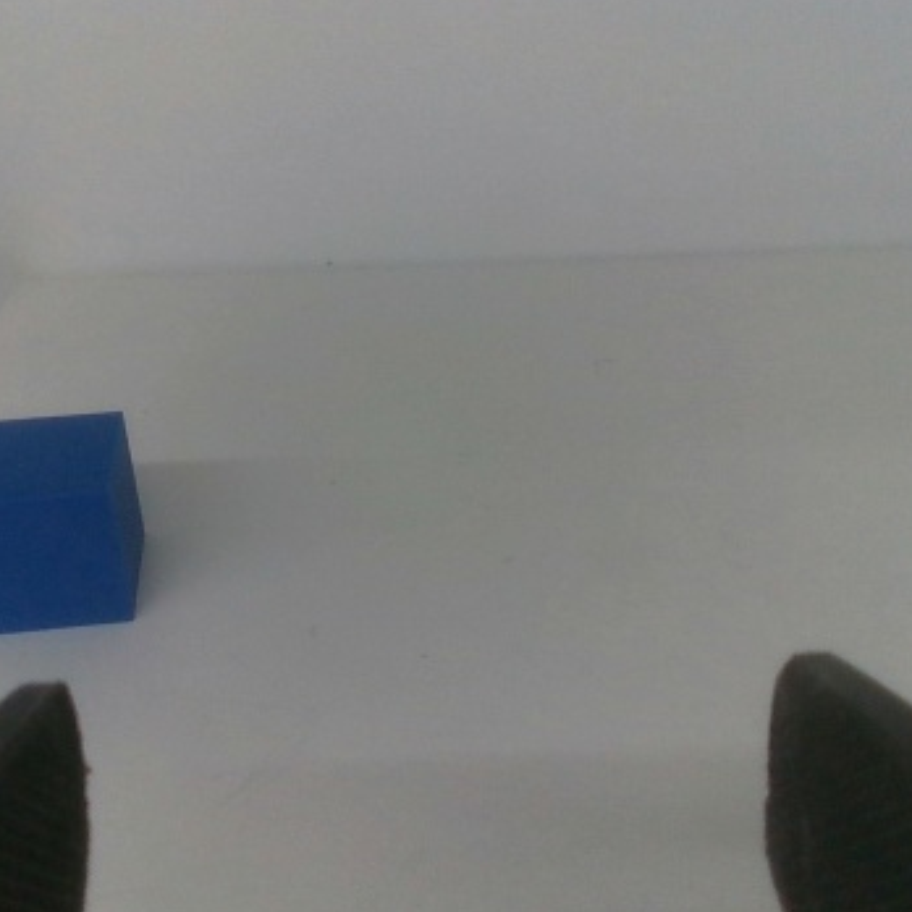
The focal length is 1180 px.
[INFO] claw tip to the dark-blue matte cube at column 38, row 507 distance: 0.270 m
